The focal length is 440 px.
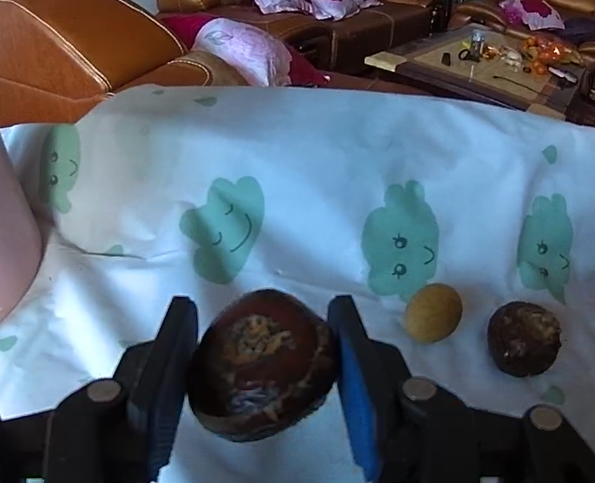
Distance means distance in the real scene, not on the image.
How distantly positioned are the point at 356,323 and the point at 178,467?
88mm

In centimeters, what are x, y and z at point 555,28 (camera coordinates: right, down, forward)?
(207.2, -158.8, 264.3)

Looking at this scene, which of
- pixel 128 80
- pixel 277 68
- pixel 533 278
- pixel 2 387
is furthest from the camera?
pixel 277 68

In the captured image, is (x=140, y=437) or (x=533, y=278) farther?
(x=533, y=278)

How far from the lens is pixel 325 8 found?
7.322ft

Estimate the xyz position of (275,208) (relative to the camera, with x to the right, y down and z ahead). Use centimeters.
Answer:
(-1.2, -1.7, 22.7)

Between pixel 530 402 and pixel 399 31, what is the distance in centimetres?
288.9

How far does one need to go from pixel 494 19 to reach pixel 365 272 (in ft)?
11.368

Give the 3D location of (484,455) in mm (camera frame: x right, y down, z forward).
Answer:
(36, 41, 70)

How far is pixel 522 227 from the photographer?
0.225 metres

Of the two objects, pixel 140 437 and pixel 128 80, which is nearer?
pixel 140 437

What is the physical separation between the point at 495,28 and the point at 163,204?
3412 millimetres

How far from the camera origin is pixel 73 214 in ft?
0.779

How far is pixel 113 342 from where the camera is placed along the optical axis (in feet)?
0.560

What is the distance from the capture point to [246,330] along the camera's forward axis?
105mm

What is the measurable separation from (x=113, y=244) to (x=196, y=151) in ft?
0.233

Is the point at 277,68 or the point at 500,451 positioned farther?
the point at 277,68

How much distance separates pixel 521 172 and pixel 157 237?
20.8 centimetres

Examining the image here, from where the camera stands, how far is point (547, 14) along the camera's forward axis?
2645 millimetres

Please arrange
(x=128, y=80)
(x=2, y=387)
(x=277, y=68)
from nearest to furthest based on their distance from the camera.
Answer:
(x=2, y=387), (x=128, y=80), (x=277, y=68)

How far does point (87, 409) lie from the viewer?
7.1cm

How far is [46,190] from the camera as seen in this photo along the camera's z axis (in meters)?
0.240

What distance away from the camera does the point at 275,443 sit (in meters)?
0.153
